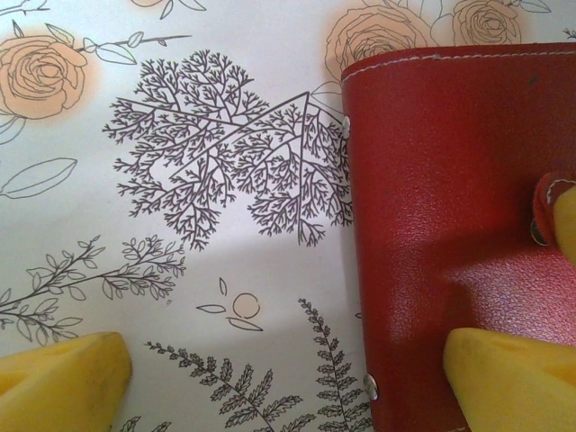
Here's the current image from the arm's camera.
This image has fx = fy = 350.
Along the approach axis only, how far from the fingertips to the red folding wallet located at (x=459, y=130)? 25 millimetres
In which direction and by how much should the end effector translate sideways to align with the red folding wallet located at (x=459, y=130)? 43 millimetres right
